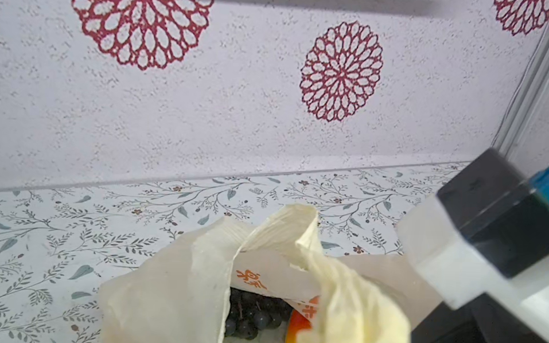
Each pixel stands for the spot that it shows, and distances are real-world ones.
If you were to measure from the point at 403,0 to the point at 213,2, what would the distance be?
339 mm

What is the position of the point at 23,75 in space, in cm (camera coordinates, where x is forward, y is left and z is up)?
(56.6, 36.6, 12.7)

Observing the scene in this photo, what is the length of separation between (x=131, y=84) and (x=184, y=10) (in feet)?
0.437

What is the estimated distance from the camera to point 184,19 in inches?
24.33

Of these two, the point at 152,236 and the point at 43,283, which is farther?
the point at 152,236

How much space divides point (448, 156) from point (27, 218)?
2.919ft

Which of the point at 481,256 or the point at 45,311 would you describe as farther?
the point at 45,311

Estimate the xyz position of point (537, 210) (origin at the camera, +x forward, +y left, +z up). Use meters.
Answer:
(0.122, -0.080, -0.012)

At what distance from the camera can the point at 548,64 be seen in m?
0.916

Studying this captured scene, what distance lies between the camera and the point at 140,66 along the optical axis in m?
0.622

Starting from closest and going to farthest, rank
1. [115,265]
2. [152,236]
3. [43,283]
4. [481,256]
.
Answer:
1. [481,256]
2. [43,283]
3. [115,265]
4. [152,236]

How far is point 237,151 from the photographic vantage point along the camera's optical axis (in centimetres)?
74.6

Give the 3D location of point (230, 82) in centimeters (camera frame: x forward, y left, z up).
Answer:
(68.6, 7.9, 13.7)

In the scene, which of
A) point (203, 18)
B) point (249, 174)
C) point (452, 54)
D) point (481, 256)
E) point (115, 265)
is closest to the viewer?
point (481, 256)

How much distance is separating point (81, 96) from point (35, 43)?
8.6cm

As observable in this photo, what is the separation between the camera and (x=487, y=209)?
13.1 centimetres

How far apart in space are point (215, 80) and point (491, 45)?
57.8 centimetres

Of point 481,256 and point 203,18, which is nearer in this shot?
point 481,256

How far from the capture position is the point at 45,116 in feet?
1.965

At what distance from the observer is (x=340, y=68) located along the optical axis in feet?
2.466

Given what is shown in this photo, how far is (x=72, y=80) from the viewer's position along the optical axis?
59.4 cm

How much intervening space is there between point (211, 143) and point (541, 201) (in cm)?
63.3

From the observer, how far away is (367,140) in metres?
0.850
